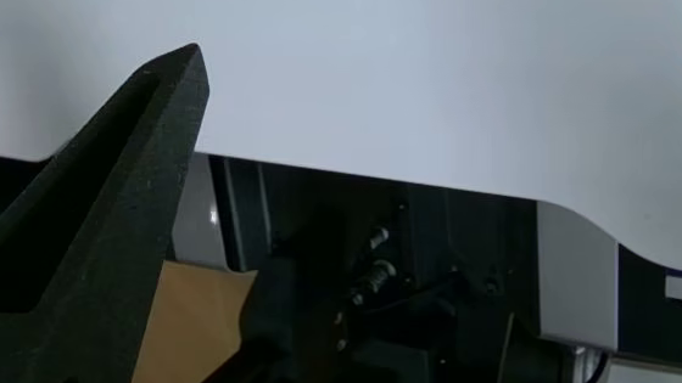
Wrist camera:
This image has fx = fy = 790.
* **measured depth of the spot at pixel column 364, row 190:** 0.52 meters
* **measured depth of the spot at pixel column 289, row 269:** 0.49 meters
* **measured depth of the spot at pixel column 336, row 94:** 0.40 meters
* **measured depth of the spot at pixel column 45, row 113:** 0.53 meters
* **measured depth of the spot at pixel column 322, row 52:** 0.39 meters
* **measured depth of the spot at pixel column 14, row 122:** 0.55 meters
